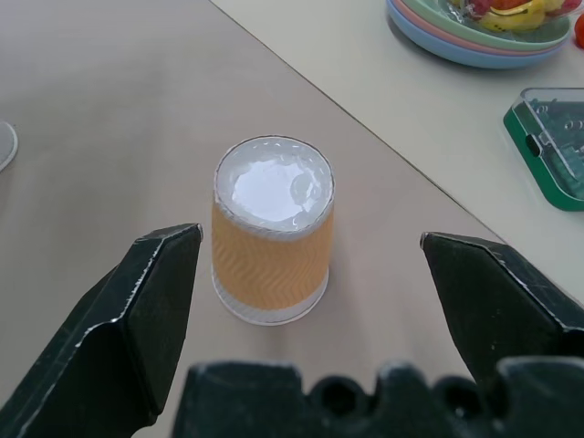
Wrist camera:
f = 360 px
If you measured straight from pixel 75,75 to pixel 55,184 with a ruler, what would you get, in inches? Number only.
5
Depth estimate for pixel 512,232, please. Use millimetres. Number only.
254
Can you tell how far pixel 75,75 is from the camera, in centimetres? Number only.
30
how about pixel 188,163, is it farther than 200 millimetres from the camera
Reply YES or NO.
YES
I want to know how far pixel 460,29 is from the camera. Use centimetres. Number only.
32
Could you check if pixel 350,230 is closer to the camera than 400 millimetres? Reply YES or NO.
YES
